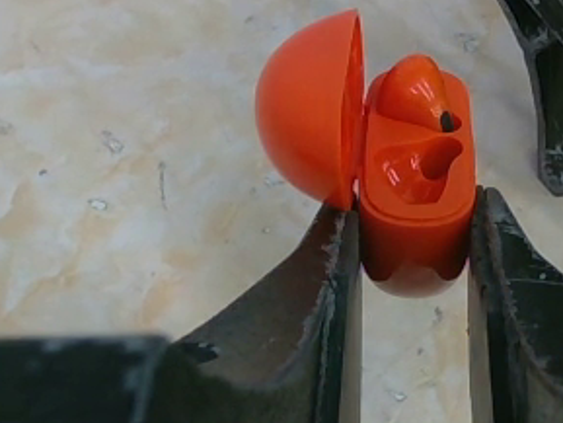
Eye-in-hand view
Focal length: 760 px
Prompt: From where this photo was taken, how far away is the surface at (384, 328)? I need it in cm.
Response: 26 centimeters

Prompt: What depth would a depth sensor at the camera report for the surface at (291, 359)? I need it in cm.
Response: 8 centimeters

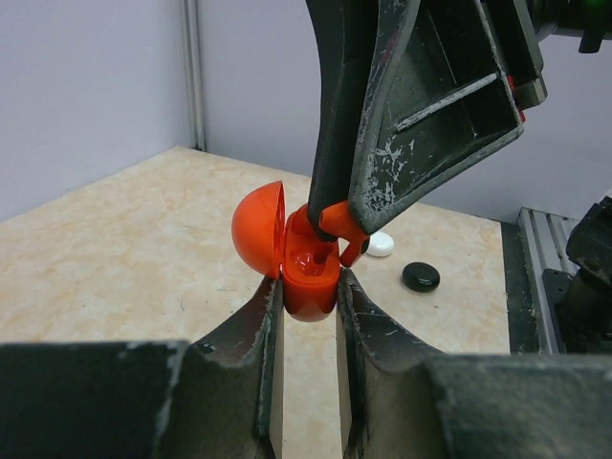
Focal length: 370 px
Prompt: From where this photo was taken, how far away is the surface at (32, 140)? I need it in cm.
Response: 56 centimeters

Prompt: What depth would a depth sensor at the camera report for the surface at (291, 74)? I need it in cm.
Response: 76 centimeters

